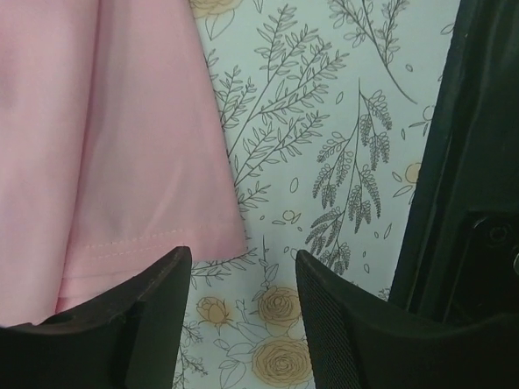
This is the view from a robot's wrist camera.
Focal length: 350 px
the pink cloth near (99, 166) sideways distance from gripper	74 millimetres left
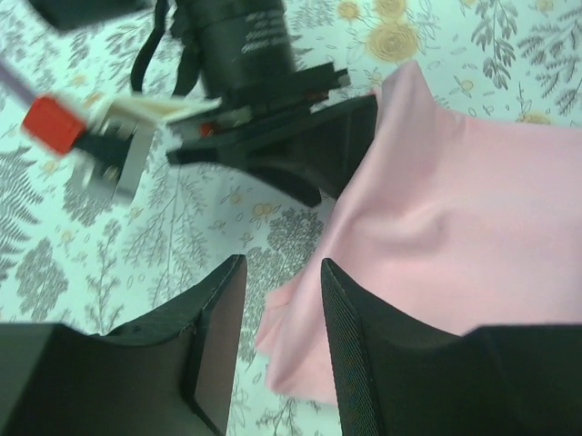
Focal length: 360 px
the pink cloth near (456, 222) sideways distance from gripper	118 millimetres right
